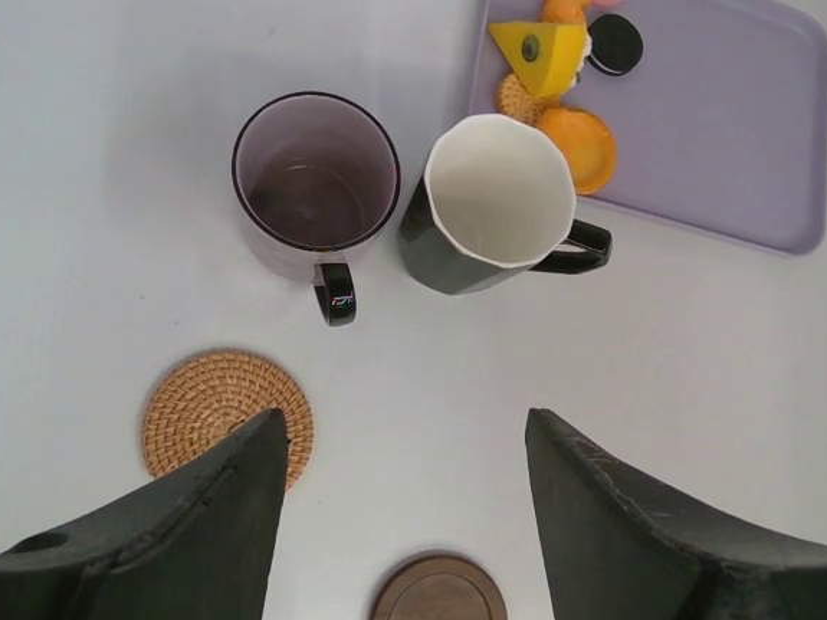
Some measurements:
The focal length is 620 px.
To drag the woven coaster seen at <229, 384> toward the centre of the photo, which way should it be pulled, left or right?
a) right
b) left
a
If the image is given a quarter turn counterclockwise, would the orange sweet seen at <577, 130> end up below or above the mauve mug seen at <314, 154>?
a) above
b) below
a
Which way, right or left, would the mauve mug travel in the picture if someone kicked it straight away from the orange sweet?
a) right
b) left
b
